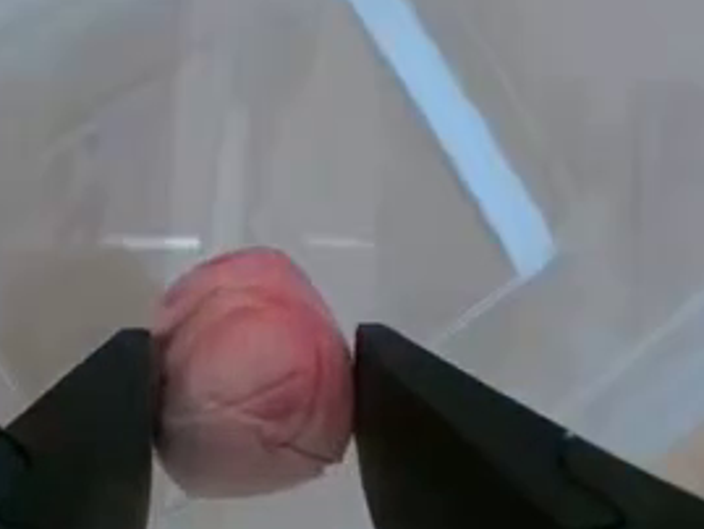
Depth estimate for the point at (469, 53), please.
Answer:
8.1 inches
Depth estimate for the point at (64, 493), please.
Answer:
2.4 inches
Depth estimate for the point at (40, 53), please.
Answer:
6.7 inches
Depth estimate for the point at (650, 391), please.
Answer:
8.5 inches
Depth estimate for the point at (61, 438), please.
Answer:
2.8 inches
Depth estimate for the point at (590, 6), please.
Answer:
8.5 inches
